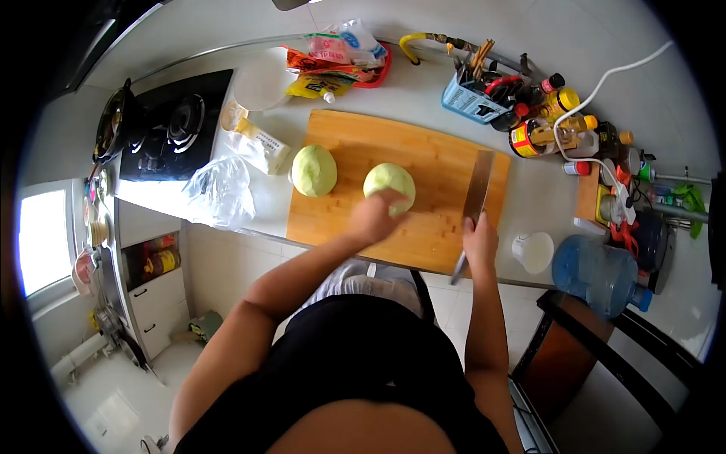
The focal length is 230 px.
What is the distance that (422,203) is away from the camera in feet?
1.844

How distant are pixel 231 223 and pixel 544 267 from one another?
0.855 m

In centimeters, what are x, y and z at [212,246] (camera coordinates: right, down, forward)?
(-123.5, 11.5, 146.0)

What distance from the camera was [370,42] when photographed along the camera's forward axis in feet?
1.353

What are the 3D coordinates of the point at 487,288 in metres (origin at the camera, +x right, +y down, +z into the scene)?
(0.210, 0.105, 0.383)

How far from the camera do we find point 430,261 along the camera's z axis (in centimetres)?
59.8

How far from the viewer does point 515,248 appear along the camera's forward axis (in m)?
0.557

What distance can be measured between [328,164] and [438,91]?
14.82 inches

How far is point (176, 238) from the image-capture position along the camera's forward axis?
4.278ft

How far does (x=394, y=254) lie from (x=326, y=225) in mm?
187

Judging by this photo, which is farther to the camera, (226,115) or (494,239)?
(226,115)

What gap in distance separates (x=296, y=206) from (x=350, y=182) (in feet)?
0.504

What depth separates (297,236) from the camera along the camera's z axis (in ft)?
1.913

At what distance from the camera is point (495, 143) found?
1.875 ft

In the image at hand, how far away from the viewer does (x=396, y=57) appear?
505 millimetres

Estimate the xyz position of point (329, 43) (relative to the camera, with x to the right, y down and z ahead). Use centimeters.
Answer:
(-10.4, -44.1, 40.5)

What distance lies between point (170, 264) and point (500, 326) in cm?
186.0

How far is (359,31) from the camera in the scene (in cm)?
37.8

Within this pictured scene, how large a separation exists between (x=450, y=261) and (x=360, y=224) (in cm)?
33.7

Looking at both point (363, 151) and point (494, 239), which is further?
point (363, 151)
